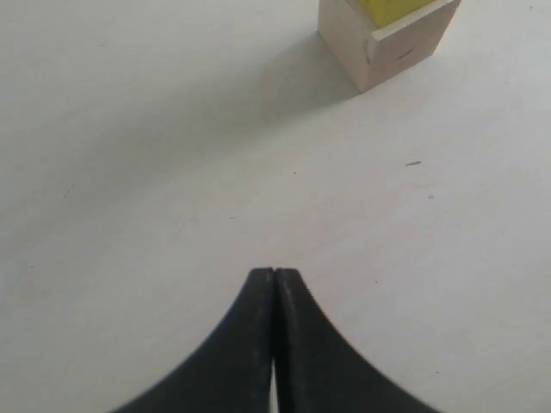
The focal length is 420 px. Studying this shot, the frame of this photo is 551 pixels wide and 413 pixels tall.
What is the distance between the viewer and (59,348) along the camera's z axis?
34.2cm

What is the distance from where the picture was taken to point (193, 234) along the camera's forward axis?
36.2cm

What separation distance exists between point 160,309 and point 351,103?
243mm

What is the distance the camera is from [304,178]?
0.370 meters

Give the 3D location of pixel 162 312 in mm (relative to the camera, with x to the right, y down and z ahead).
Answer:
(-90, 101, 345)

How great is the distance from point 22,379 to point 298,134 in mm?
300

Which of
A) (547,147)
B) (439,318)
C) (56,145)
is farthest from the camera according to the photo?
(56,145)

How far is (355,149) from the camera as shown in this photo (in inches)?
14.77

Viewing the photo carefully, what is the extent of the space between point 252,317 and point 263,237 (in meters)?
0.270

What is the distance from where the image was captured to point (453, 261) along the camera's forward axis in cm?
34.3

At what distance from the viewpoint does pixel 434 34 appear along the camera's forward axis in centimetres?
35.9

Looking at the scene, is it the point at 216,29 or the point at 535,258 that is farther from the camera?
the point at 216,29

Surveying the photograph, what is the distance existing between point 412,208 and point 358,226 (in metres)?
0.048

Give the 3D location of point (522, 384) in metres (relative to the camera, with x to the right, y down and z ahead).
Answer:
(0.183, 0.145, 0.315)

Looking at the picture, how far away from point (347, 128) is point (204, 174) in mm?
134

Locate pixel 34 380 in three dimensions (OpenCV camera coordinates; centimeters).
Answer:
(-18.9, 15.2, 33.7)

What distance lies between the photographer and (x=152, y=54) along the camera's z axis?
415mm

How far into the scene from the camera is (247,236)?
359mm

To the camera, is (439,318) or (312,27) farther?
(312,27)

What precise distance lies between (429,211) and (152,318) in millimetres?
243

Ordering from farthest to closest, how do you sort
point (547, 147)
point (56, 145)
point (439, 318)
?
point (56, 145) → point (547, 147) → point (439, 318)

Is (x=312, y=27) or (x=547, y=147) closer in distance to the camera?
(x=547, y=147)

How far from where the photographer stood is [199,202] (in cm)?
36.9
